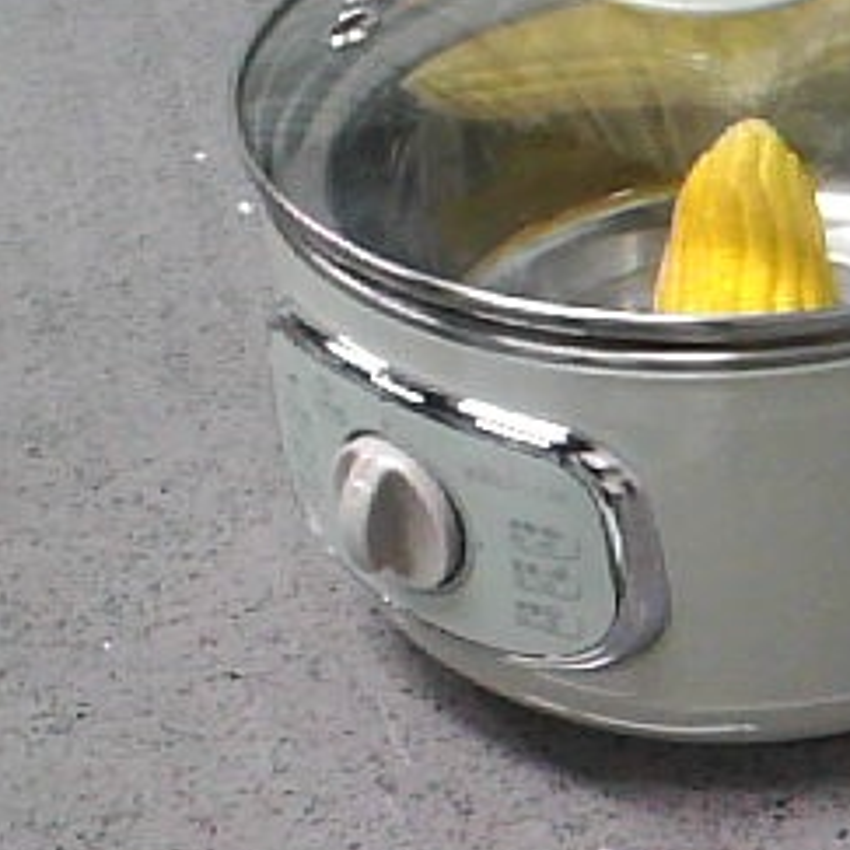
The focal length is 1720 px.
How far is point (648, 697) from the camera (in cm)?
41.2
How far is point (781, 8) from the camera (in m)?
0.398
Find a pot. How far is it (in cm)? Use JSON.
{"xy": [785, 522], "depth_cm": 37.2}
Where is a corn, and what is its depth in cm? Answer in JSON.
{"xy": [746, 250], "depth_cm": 45.8}
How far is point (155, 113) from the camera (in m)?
0.733
